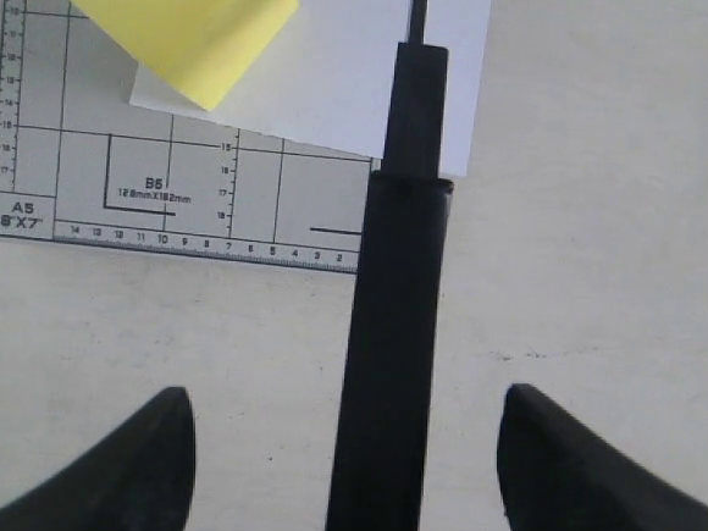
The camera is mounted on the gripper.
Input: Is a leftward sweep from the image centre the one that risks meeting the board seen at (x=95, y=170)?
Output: Yes.
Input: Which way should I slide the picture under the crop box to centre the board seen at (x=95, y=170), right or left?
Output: Right.
